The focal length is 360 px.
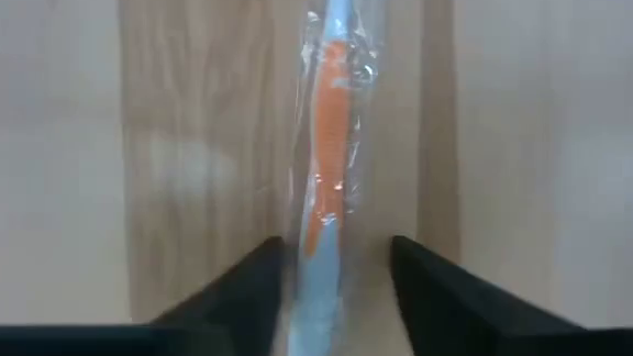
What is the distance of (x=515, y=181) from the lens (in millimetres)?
91

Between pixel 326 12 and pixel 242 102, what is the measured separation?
30mm

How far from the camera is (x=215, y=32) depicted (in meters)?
0.086

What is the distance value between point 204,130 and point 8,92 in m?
0.053

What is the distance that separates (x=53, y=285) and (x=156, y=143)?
0.051m

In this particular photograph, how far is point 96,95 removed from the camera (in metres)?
0.090

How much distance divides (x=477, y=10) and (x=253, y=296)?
0.270 ft

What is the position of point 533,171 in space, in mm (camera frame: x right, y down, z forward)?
(55, -1, 91)

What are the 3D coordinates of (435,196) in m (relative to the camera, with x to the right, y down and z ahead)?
(0.030, 0.005, 0.091)

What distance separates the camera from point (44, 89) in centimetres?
9.0

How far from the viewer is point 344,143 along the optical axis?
89mm

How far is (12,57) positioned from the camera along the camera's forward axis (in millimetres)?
89

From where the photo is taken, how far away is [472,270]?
0.308 feet

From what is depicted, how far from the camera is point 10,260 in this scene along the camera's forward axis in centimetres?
9.5

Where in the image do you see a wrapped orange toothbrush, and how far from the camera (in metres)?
(329, 147), 0.089 metres
